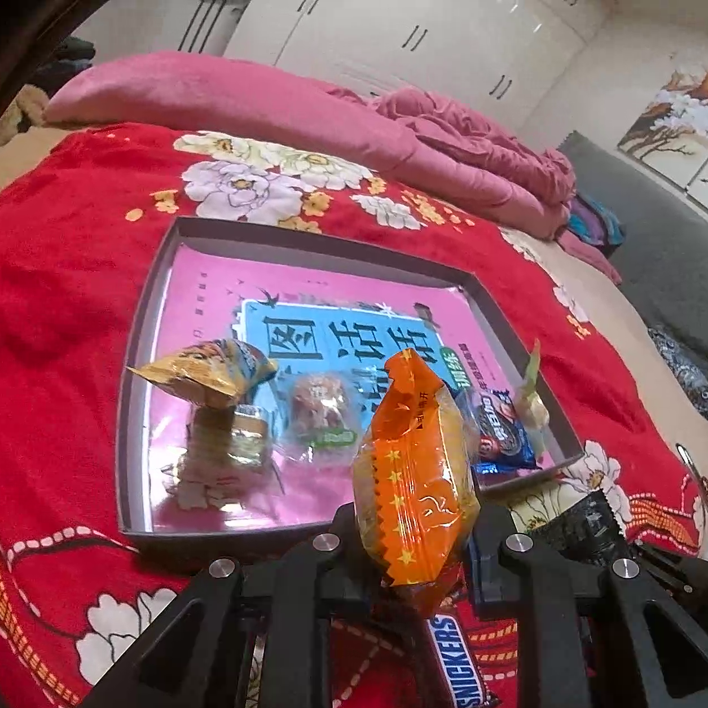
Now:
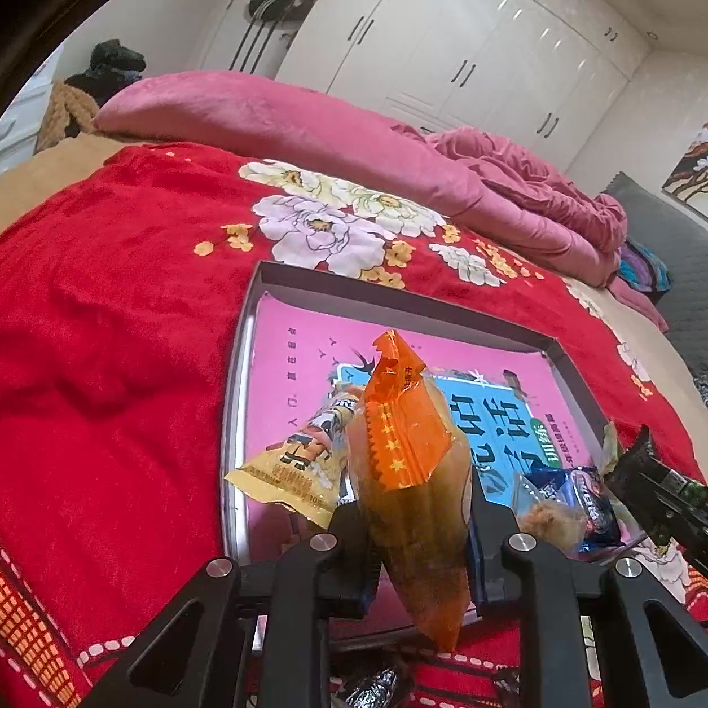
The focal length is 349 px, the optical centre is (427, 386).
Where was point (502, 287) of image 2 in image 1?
[422, 230]
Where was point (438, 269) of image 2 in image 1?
[355, 216]
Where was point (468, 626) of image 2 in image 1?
hidden
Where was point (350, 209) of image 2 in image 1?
[276, 169]
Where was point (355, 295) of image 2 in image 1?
[266, 241]
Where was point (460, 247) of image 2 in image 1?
[384, 197]
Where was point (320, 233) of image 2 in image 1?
[242, 191]
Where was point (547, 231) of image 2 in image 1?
[485, 182]
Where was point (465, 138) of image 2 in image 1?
[405, 98]
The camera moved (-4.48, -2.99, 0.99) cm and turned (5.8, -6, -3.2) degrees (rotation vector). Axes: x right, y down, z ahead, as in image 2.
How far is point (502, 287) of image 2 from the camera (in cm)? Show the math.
Match in image 1: (422, 230)
Lens distortion: too large to triangulate
Depth by eye ≈ 41.3 cm
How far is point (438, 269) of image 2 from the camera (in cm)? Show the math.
Match in image 1: (355, 216)
Lens distortion: too large to triangulate
Depth by eye ≈ 36.8 cm
